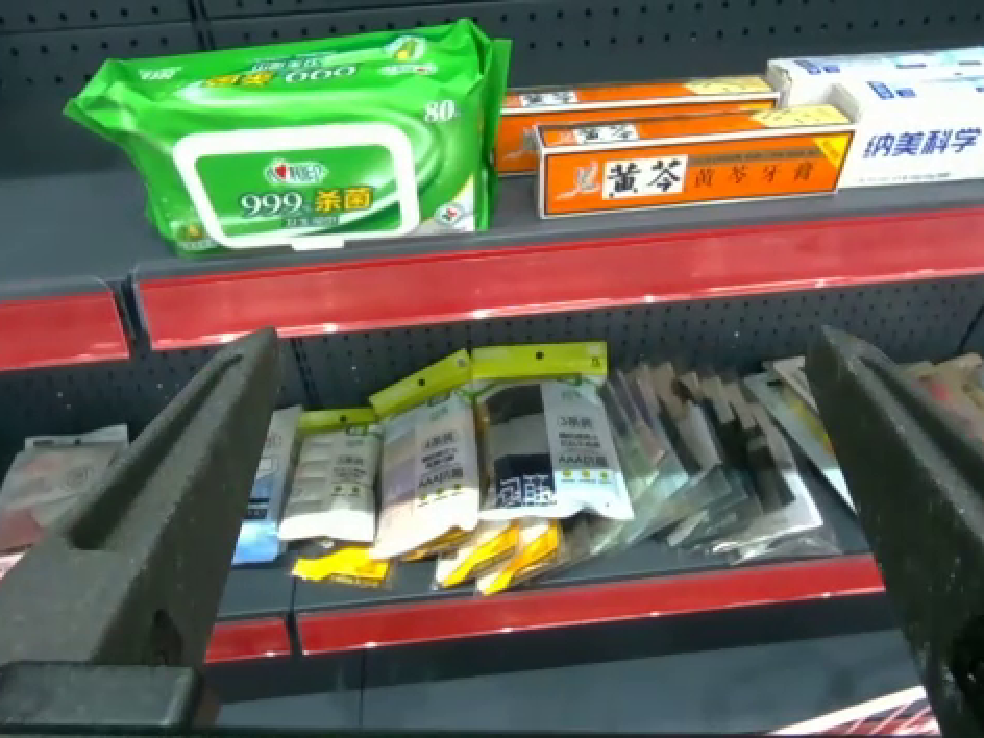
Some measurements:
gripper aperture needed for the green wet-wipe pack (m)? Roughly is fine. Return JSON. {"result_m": 0.11}
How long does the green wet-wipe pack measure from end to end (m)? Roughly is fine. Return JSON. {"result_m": 0.19}
